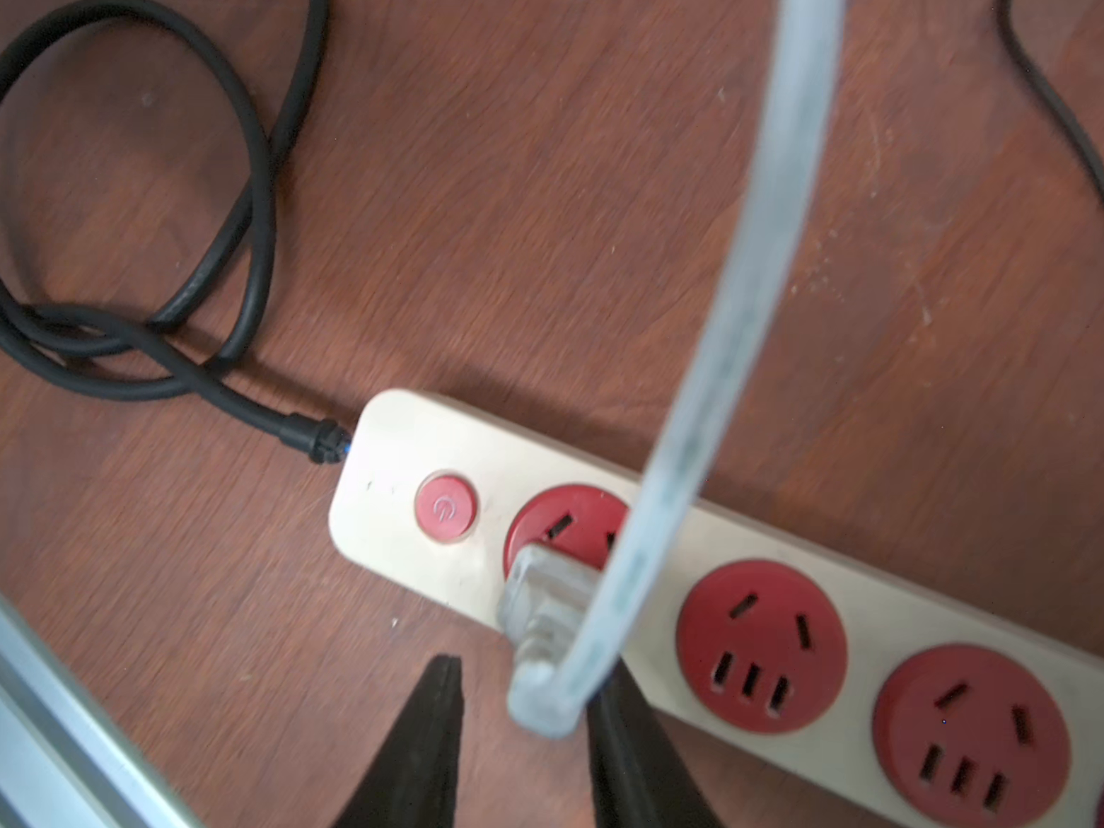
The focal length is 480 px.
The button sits 12.4 cm from the camera.
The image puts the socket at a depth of 11.7 cm.
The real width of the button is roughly 1.7 cm.
